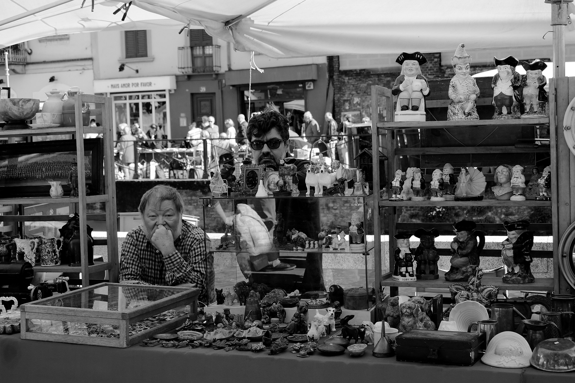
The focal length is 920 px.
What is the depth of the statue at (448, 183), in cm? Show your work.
Opposite edges: (448, 163), (449, 200)
True size ~ 15.2 cm
Size in the image = sqrt((449 - 448)**2 + (200 - 163)**2) = 37 px
Distance from the camera = focal length * true size / size in the image = 920 * 15.2 / 37 = 377.9 cm
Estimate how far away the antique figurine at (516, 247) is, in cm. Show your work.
Opposite edges: (517, 221), (518, 283)
True size ~ 24.3 cm
Size in the image = sqrt((518 - 517)**2 + (283 - 221)**2) = 62 px
Distance from the camera = focal length * true size / size in the image = 920 * 24.3 / 62 = 360.6 cm
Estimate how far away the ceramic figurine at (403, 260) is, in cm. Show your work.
Opposite edges: (405, 233), (404, 281)
True size ~ 18.7 cm
Size in the image = sqrt((405 - 404)**2 + (281 - 233)**2) = 48 px
Distance from the camera = focal length * true size / size in the image = 920 * 18.7 / 48 = 358.4 cm
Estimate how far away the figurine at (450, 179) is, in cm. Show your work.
Opposite edges: (448, 163), (449, 200)
True size ~ 15.1 cm
Size in the image = sqrt((449 - 448)**2 + (200 - 163)**2) = 37 px
Distance from the camera = focal length * true size / size in the image = 920 * 15.1 / 37 = 375.5 cm
